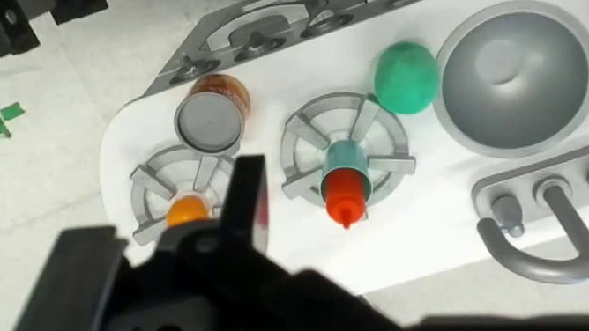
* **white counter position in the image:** <431, 218>
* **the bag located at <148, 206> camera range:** No bag in this image.
